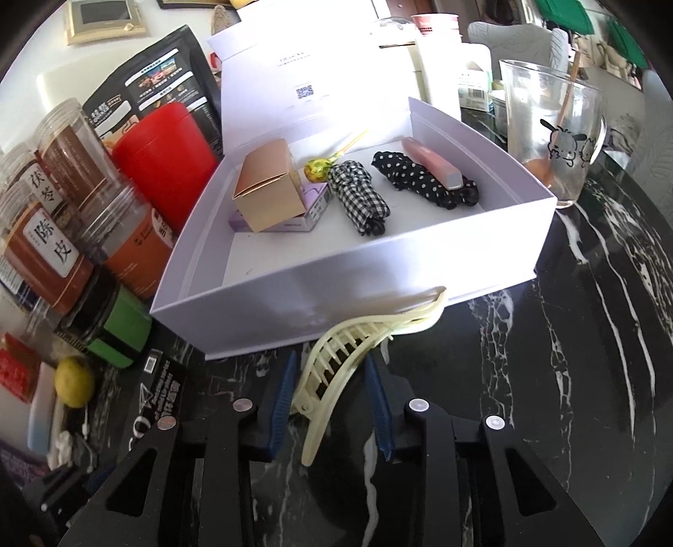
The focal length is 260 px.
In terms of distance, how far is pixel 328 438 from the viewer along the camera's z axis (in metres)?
0.112

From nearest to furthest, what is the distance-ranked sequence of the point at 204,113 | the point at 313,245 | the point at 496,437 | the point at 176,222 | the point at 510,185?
1. the point at 496,437
2. the point at 510,185
3. the point at 313,245
4. the point at 176,222
5. the point at 204,113

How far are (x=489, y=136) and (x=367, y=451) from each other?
34.2 cm

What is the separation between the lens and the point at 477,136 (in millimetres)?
134

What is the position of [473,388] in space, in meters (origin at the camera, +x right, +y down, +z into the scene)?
(0.069, 0.049, 0.104)

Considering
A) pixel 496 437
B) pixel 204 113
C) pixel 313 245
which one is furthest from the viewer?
pixel 204 113

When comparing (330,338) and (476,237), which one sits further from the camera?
(330,338)

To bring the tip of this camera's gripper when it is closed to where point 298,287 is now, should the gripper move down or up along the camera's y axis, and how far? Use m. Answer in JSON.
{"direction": "up", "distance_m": 0.037}

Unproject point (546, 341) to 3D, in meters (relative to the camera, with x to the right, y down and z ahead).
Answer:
(0.115, 0.029, 0.101)

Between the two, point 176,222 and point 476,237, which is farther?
point 176,222

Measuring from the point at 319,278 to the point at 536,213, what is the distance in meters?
0.106

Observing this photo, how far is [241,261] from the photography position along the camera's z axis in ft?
0.685

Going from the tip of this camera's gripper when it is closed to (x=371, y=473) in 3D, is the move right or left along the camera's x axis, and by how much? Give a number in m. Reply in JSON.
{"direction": "right", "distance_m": 0.018}

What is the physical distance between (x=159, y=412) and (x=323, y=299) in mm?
135

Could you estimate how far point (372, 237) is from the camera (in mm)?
177

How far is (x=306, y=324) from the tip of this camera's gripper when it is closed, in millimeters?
23

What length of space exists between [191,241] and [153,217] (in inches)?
2.97

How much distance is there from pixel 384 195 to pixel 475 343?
140 mm

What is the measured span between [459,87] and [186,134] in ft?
1.286

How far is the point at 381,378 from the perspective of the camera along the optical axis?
9.4 cm

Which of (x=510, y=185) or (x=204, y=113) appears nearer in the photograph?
(x=510, y=185)

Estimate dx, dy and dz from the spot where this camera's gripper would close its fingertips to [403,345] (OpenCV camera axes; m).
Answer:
(0.037, -0.006, 0.000)

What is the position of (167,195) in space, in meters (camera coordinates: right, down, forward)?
(-0.167, -0.094, 0.215)

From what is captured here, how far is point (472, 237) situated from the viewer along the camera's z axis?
3.84 inches

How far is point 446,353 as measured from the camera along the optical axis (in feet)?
0.390

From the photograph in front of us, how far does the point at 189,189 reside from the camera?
22.7cm

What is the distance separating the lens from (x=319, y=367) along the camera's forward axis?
12.3 cm
